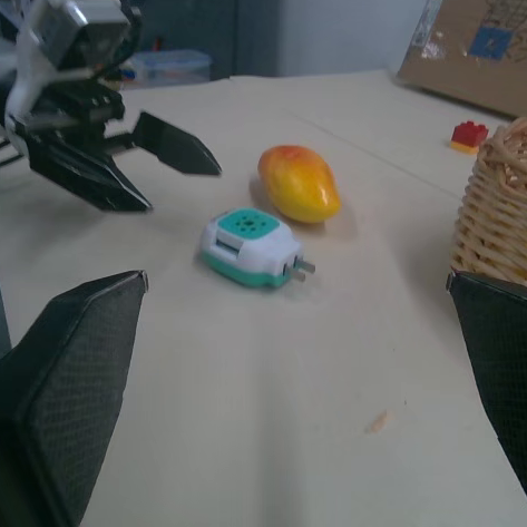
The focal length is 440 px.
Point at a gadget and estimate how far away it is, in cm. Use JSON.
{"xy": [247, 246], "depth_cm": 27.0}
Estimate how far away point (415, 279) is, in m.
0.304
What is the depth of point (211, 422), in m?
0.200
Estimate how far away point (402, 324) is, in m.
0.264
